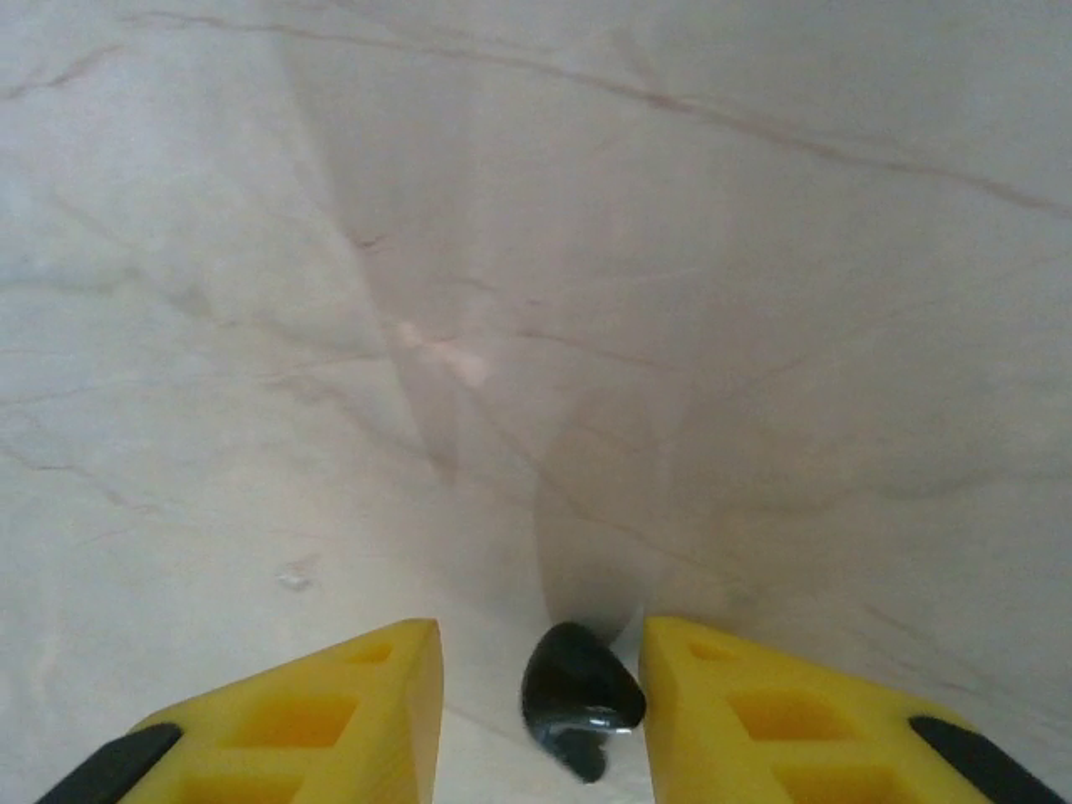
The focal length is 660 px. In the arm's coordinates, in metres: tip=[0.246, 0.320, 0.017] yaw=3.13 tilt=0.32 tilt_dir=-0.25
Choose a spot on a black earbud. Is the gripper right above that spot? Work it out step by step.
Black earbud: at (578, 690)
Where the gripper would land: (538, 652)
Offset right in the image ~ 0.008 m
Offset up in the image ~ 0.000 m
Image right, in the arm's axes = (cos(yaw), sin(yaw)) = (cos(3.13), sin(3.13)) = (-1.000, 0.012)
Image up, in the arm's axes = (-sin(yaw), cos(yaw)) = (-0.012, -1.000)
Move = offset right * image right + offset up * image up = 0.008 * (-1.000, 0.012) + 0.000 * (-0.012, -1.000) = (-0.008, 0.000) m
New position = tip + move = (0.246, 0.320) + (-0.008, 0.000) = (0.238, 0.320) m
Distance to move = sqrt((-0.008)**2 + 0.000**2) = 0.008 m
Lined up (within 0.02 m)? 0.008 < 0.02, so yes
